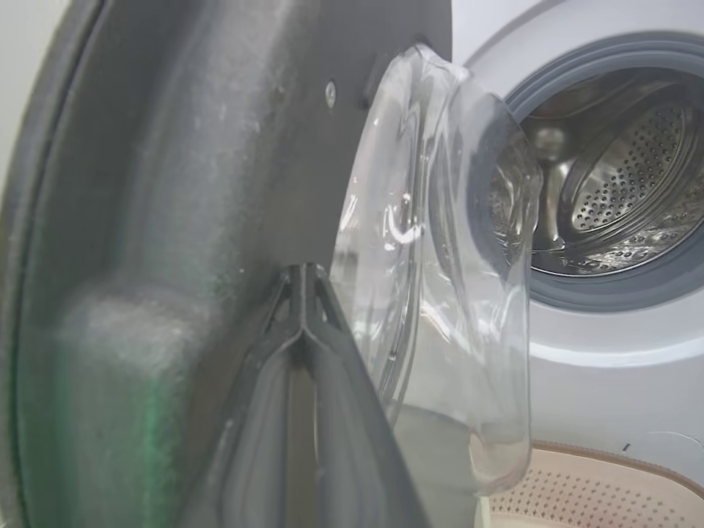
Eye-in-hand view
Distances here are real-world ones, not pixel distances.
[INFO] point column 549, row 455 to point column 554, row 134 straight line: 61 centimeters
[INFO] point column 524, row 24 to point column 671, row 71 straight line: 16 centimeters
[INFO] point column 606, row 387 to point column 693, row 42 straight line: 45 centimeters
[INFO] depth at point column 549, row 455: 54 centimeters
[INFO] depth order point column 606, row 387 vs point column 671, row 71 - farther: point column 606, row 387
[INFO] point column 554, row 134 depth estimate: 78 centimeters
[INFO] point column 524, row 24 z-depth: 41 centimeters
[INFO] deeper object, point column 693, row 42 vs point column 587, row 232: point column 587, row 232
